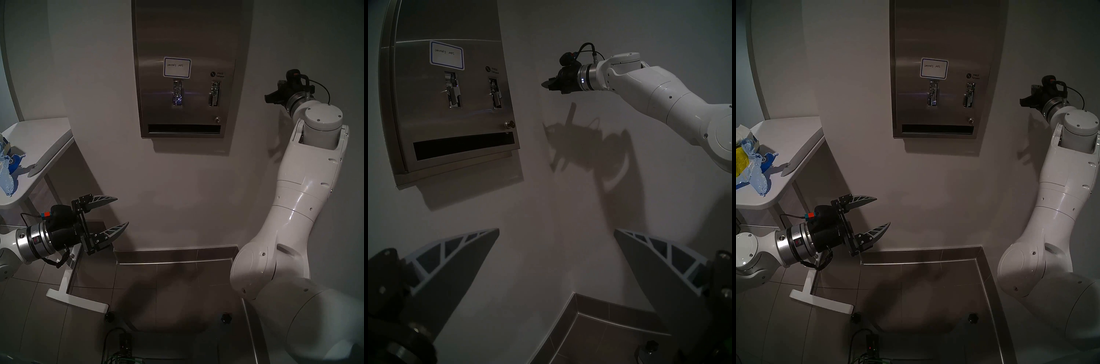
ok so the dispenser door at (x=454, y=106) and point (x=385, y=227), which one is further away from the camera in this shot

The dispenser door at (x=454, y=106).

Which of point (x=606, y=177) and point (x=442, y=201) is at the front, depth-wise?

Point (x=442, y=201).

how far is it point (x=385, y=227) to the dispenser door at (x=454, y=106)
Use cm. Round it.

29 cm.

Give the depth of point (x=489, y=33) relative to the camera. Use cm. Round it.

45 cm.

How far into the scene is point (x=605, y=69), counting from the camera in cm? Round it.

43 cm.

